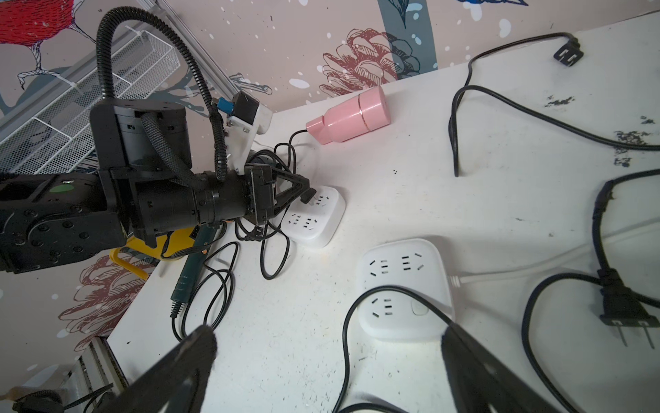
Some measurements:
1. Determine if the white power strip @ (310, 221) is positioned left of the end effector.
yes
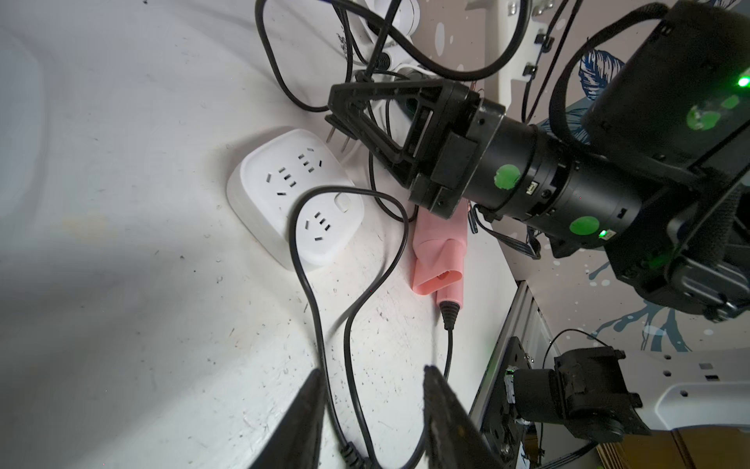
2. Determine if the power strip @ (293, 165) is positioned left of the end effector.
yes
